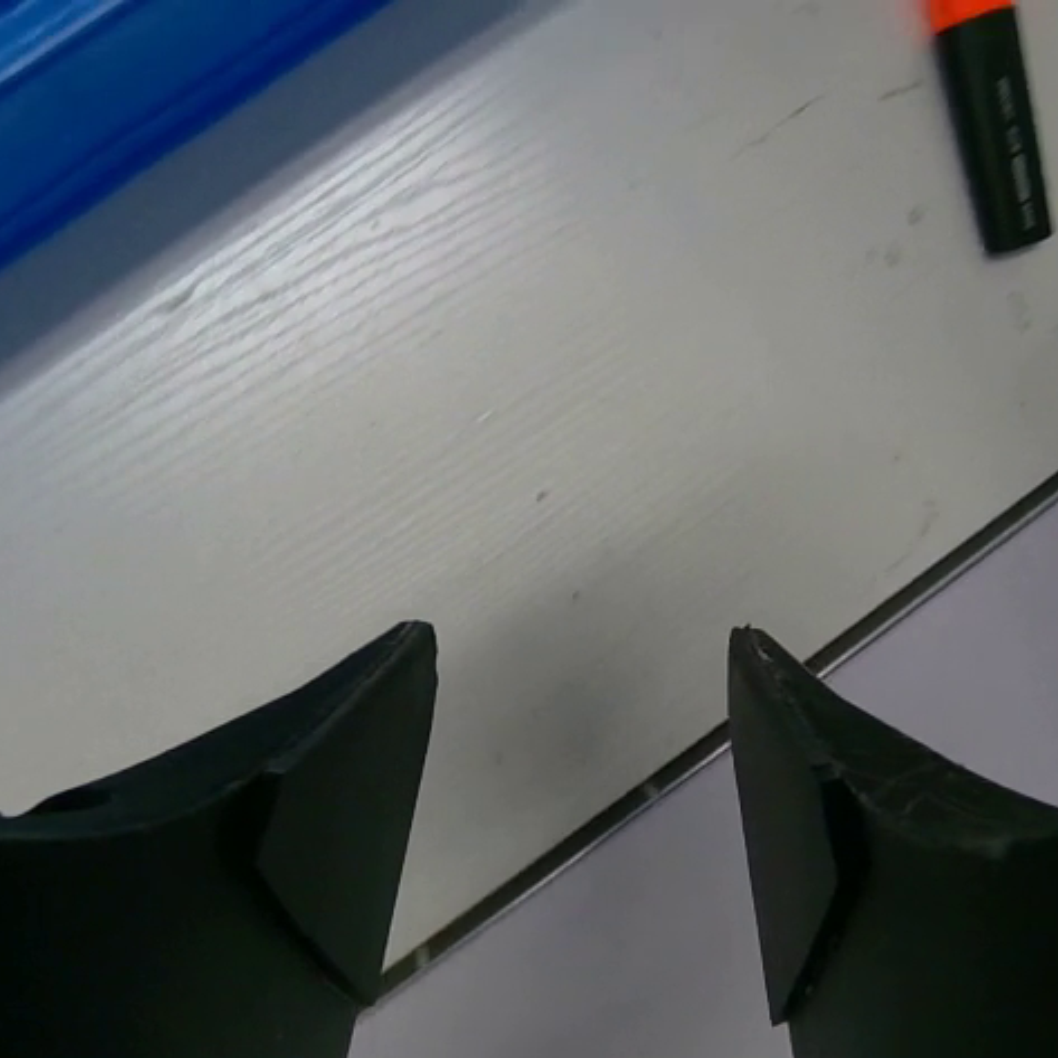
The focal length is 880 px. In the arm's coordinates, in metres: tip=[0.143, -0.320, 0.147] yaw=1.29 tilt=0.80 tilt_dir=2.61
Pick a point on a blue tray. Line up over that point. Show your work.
Blue tray: at (41, 99)
Where the gripper would land: (492, 550)
Offset right in the picture ~ -0.100 m
Offset up in the picture ~ 0.106 m
Picture right, in the arm's axes = (cos(yaw), sin(yaw)) = (cos(1.29), sin(1.29)) = (0.277, 0.961)
Picture up, in the arm's axes = (-sin(yaw), cos(yaw)) = (-0.961, 0.277)
Move = offset right * picture right + offset up * picture up = -0.100 * (0.277, 0.961) + 0.106 * (-0.961, 0.277) = (-0.130, -0.067) m
New position = tip + move = (0.143, -0.320) + (-0.130, -0.067) = (0.013, -0.387) m
Distance to move = sqrt((-0.130)**2 + (-0.067)**2) = 0.146 m
Lined up to begin with (within 0.02 m)? 0.146 >= 0.02, so no
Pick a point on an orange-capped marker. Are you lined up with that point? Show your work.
Orange-capped marker: at (967, 57)
Where the gripper would land: (492, 550)
Offset right in the picture ~ 0.150 m
Offset up in the picture ~ 0.157 m
Picture right, in the arm's axes = (cos(yaw), sin(yaw)) = (cos(1.29), sin(1.29)) = (0.277, 0.961)
Picture up, in the arm's axes = (-sin(yaw), cos(yaw)) = (-0.961, 0.277)
Move = offset right * picture right + offset up * picture up = 0.150 * (0.277, 0.961) + 0.157 * (-0.961, 0.277) = (-0.109, 0.188) m
New position = tip + move = (0.143, -0.320) + (-0.109, 0.188) = (0.034, -0.132) m
Distance to move = sqrt((-0.109)**2 + 0.188**2) = 0.217 m
Lined up (within 0.02 m)? 0.217 >= 0.02, so no
